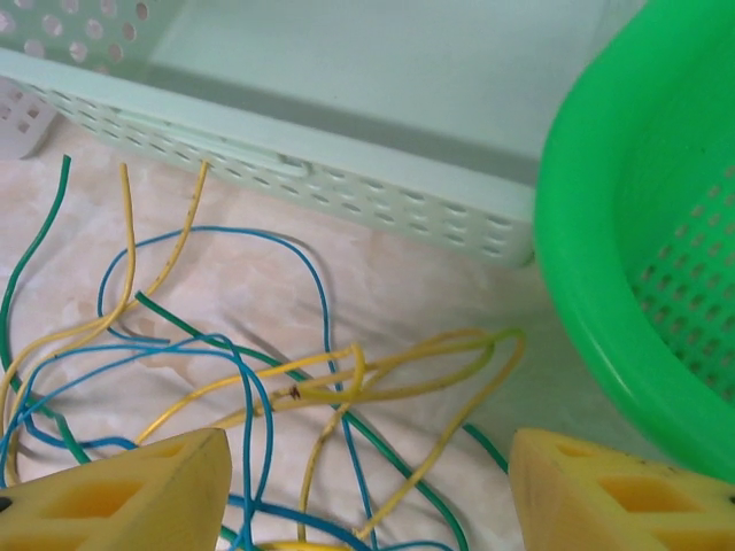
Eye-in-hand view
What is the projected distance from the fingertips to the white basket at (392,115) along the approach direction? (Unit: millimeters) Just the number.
170

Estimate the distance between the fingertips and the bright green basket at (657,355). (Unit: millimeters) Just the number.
59

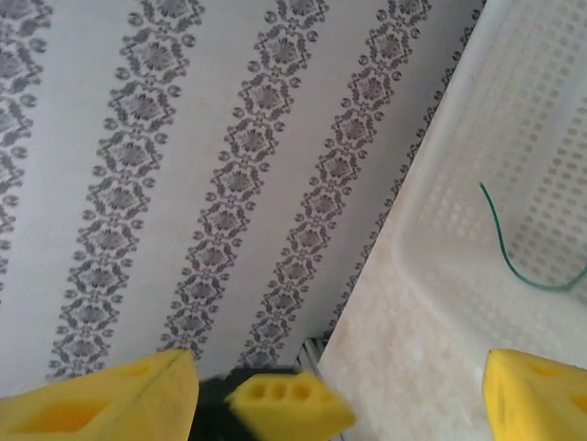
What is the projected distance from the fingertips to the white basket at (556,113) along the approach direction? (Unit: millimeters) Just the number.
310

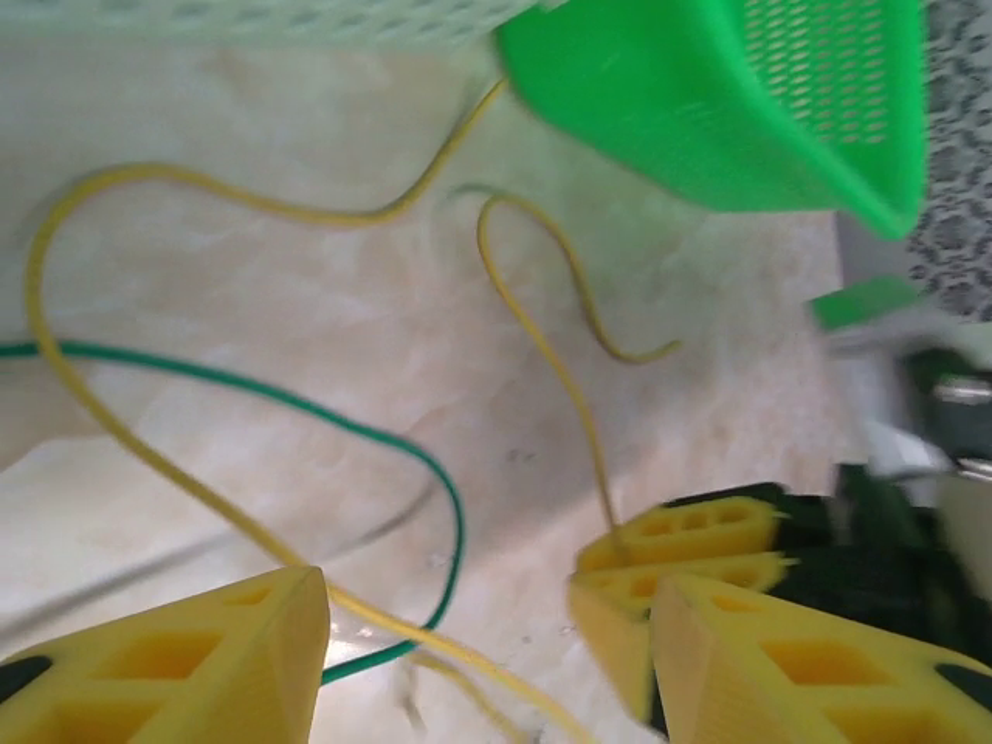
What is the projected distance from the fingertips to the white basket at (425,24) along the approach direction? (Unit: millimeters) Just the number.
140

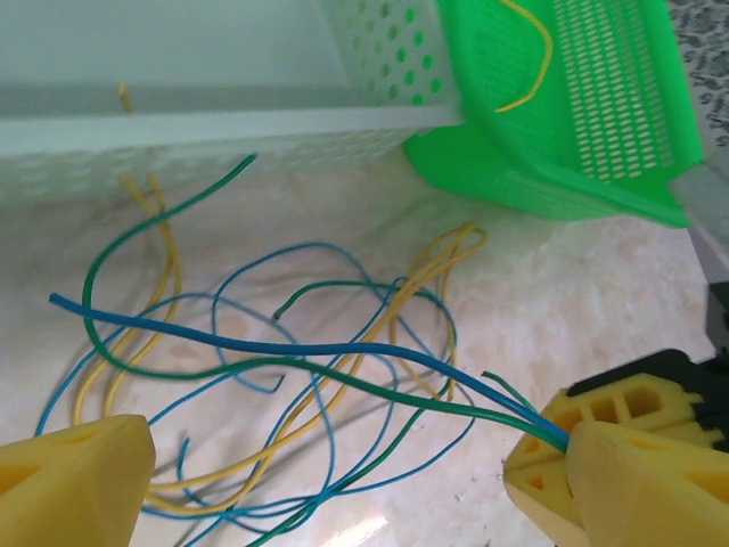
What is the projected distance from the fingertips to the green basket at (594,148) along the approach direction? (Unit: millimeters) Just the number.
353

